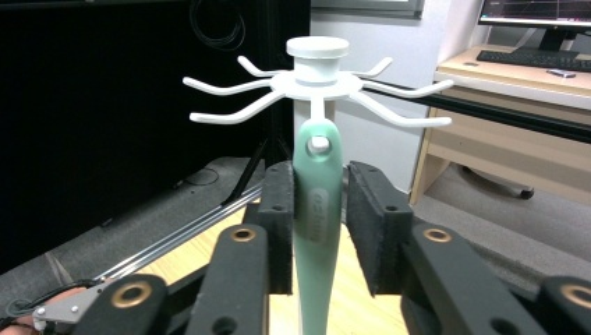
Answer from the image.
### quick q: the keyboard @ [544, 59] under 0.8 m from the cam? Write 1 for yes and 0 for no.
0

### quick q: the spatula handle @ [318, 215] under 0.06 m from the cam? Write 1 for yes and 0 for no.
0

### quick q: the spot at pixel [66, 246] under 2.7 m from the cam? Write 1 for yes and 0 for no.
1

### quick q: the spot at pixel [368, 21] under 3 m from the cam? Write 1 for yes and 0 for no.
1

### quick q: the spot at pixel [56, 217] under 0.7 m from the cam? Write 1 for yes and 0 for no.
0

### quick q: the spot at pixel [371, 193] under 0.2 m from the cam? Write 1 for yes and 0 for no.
1

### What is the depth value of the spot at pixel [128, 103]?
About 1.34 m

